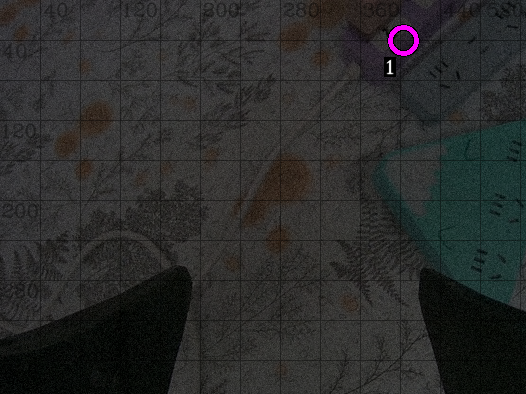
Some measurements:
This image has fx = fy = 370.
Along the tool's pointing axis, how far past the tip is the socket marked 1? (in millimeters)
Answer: 231
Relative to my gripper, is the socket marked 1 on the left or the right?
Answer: right
